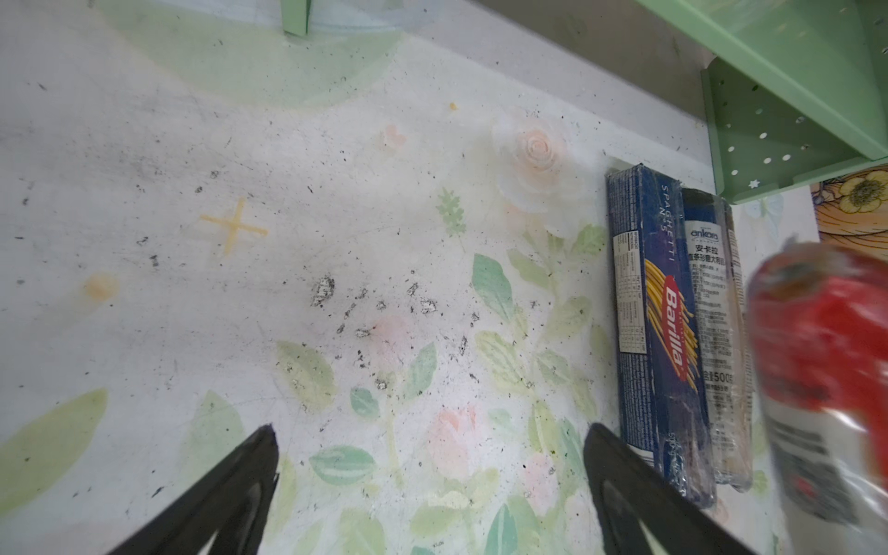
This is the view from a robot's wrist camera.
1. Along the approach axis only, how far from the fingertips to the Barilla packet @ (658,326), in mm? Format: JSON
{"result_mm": 144}
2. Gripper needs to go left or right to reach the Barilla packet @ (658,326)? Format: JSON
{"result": "right"}
